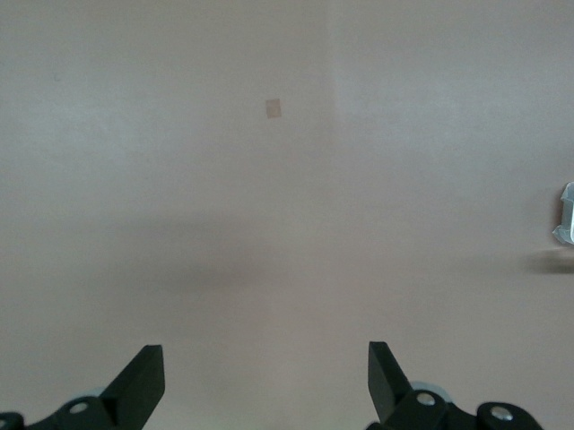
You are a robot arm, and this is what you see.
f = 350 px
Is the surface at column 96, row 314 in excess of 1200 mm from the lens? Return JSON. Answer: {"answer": false}
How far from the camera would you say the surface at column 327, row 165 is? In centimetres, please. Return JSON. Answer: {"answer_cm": 58.1}
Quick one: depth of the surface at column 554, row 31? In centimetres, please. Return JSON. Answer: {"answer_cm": 52.6}
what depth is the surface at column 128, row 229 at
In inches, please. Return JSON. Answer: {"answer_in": 24.5}
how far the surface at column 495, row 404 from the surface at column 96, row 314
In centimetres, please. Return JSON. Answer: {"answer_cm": 70.8}
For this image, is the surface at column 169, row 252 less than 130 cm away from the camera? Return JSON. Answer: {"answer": true}
